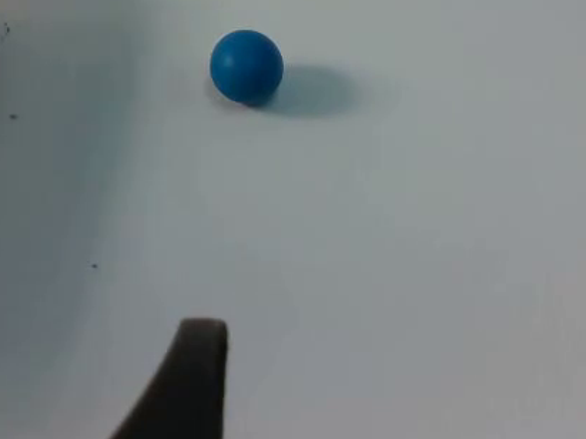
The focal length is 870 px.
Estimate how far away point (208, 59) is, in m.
0.552
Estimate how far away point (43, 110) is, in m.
0.527
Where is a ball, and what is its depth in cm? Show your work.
Position in the image: (248, 64)
Opposite edges: (246, 30), (246, 106)
Size in pixels = 106 − 30 = 76 px
Physical size ≈ 4.4 cm
Distance = focal length × physical size ÷ size in pixels = 870 × 4.4 ÷ 76 = 50.4 cm
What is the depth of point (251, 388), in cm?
40.8
